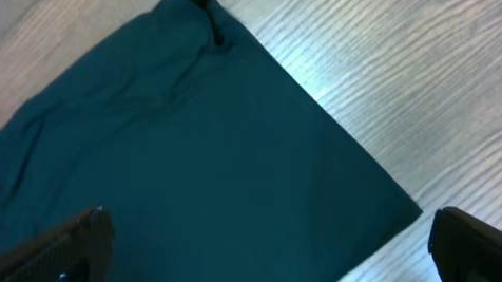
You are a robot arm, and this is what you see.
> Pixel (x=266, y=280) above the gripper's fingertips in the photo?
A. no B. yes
A. no
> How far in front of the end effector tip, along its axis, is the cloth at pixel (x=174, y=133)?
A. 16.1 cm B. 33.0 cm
B. 33.0 cm
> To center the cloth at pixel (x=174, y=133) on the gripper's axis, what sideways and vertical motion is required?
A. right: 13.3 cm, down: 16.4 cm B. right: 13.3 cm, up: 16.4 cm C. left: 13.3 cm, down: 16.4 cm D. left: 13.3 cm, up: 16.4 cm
C. left: 13.3 cm, down: 16.4 cm
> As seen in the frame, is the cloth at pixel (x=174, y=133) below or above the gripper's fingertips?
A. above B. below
A. above
